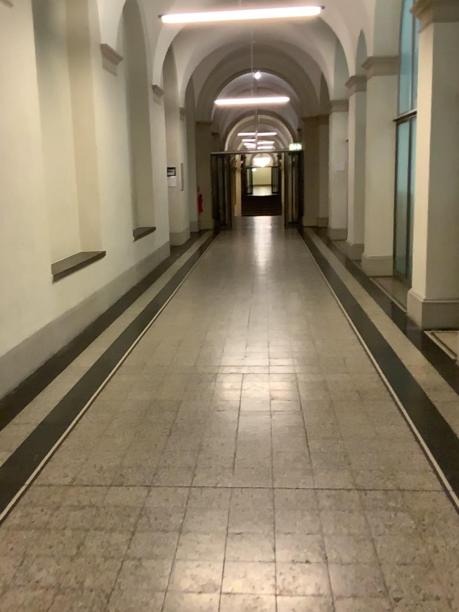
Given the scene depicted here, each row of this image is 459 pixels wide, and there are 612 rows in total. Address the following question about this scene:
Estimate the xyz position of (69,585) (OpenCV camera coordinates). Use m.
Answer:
(-0.60, 1.05, 2.42)

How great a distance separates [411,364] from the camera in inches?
197

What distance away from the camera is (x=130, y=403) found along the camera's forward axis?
14.2 feet

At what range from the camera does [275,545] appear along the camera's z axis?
267cm

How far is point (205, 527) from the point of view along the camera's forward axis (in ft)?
9.22

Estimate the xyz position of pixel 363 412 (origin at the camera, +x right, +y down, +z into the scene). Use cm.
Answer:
(84, 67, 410)

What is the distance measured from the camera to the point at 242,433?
12.5ft

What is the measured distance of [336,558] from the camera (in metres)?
2.59

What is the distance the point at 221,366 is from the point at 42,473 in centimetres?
195

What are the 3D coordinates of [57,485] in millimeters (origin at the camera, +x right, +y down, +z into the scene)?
(-863, 895, 3209)

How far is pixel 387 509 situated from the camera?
2948 millimetres

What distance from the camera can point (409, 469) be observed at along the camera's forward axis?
3319 millimetres

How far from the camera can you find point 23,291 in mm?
4797
